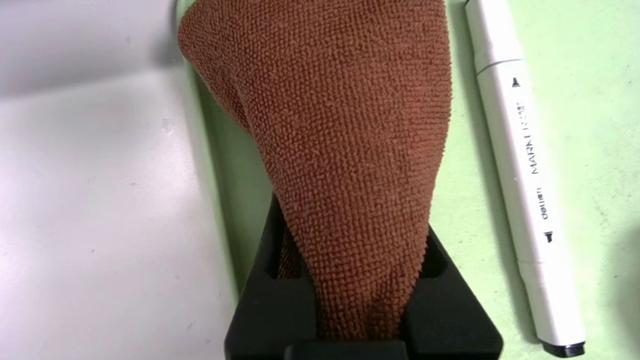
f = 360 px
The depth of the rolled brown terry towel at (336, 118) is 0.080 m.
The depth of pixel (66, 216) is 0.139 m.
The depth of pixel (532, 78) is 0.164 m.
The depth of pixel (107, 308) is 0.137 m.
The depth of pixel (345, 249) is 0.077 m.
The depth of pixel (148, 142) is 0.145 m.
